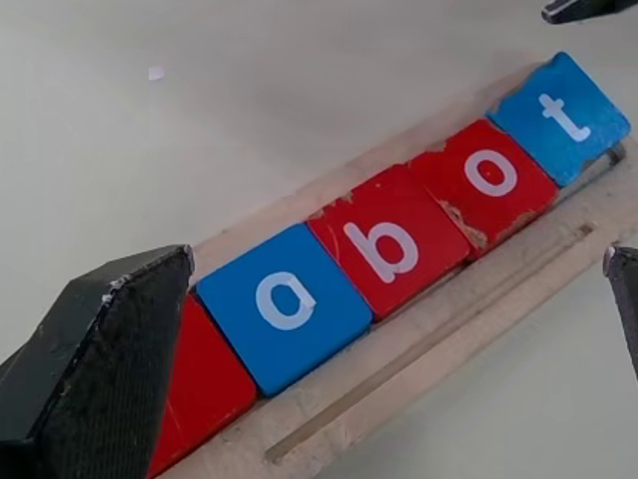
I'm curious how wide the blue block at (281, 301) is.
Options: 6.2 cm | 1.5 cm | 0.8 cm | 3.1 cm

3.1 cm

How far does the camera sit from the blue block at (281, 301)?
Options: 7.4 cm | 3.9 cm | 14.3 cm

14.3 cm

